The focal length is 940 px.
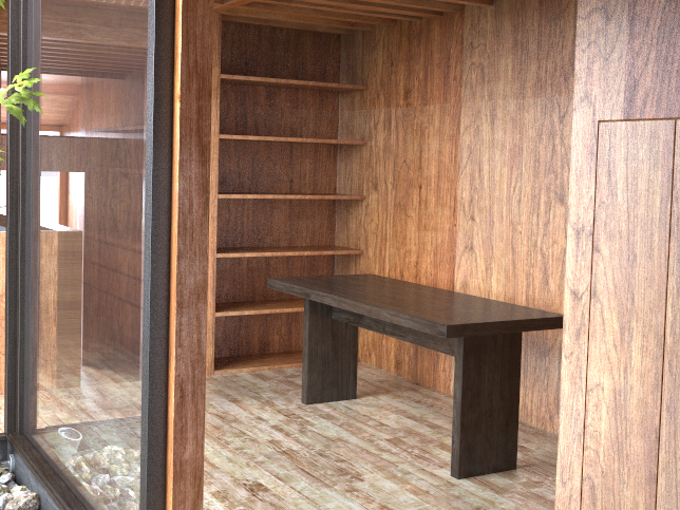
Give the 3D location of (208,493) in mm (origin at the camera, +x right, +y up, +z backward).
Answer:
(-542, -983, -3888)

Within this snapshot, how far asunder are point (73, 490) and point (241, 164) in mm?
3072

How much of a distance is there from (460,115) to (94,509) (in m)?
3.15

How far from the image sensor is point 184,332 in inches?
109

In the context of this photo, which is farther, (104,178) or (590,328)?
(590,328)

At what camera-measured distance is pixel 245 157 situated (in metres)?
6.41

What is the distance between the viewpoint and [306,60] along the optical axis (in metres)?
6.58

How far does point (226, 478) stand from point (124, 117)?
1.72m

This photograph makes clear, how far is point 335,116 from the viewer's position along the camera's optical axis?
266 inches

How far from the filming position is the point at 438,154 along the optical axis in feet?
18.9

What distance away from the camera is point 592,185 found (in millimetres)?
3553

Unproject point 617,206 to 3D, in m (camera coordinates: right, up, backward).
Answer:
(1.02, 0.18, -3.45)

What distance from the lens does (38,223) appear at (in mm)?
4246

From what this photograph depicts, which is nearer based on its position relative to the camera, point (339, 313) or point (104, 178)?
point (104, 178)

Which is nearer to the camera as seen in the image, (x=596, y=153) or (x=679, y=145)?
(x=679, y=145)

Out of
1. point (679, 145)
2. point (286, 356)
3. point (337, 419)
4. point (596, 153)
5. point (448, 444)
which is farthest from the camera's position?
point (286, 356)

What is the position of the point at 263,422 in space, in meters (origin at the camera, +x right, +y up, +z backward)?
(-0.40, -0.88, -4.96)

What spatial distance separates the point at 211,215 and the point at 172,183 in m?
3.18

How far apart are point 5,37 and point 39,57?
1838 millimetres

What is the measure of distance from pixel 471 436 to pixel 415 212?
82.5 inches

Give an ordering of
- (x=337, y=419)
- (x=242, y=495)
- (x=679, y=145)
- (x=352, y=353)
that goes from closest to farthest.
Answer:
(x=679, y=145) < (x=242, y=495) < (x=337, y=419) < (x=352, y=353)

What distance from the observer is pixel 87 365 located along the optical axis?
11.8 feet

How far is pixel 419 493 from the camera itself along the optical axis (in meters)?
3.97
